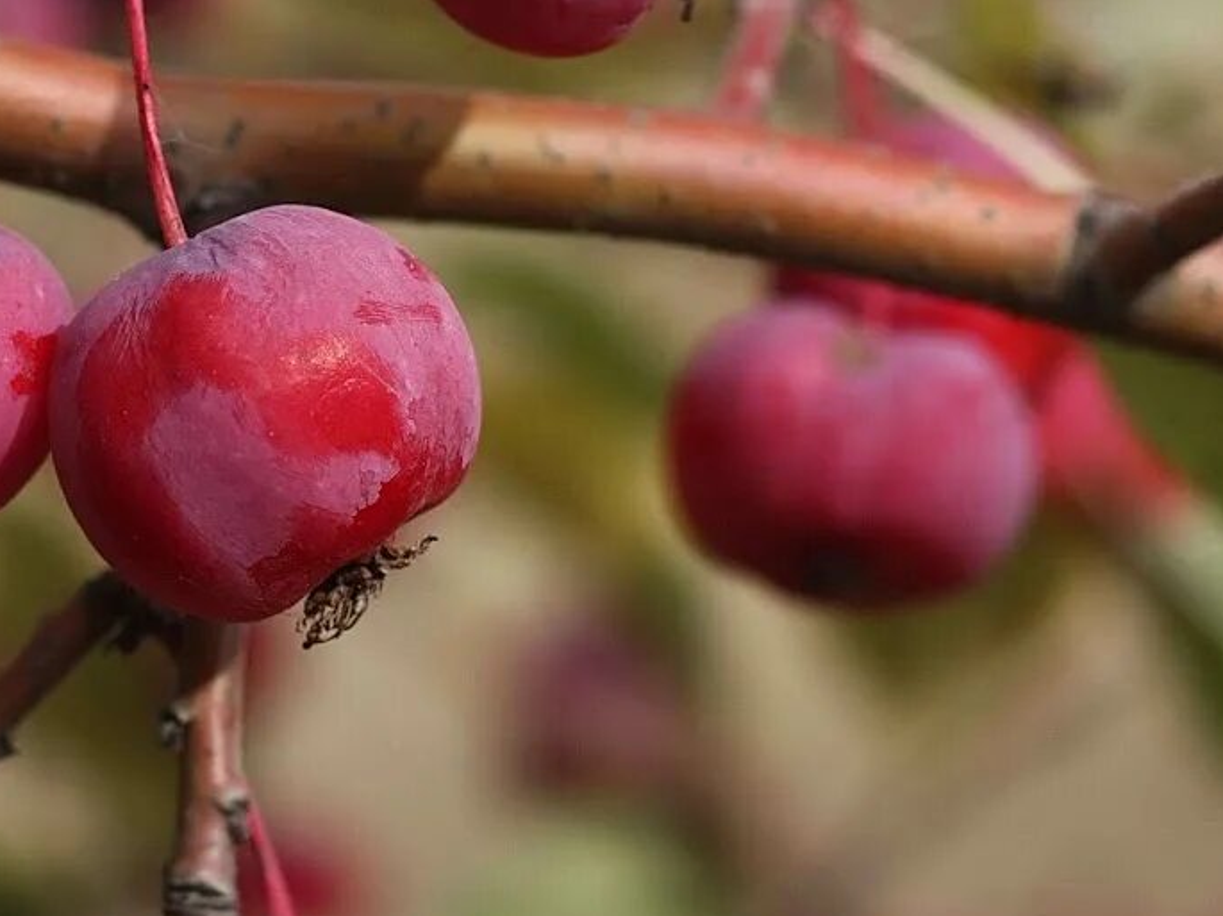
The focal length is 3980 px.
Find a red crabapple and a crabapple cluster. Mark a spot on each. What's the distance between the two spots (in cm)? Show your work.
Red crabapple: pixel (261, 411), depth ≈ 20.0 cm
Crabapple cluster: pixel (897, 429), depth ≈ 26.6 cm
Gap in the image plane ≈ 4.3 cm
Depth gap = 26.6 - 20.0 = 6.6 cm
Total distance = √(gap in the image plane² + depth gap²) = √(4.3² + 6.6²) = 7.9 cm
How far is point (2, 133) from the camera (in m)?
0.24
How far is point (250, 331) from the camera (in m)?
0.20
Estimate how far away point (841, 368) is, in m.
0.27
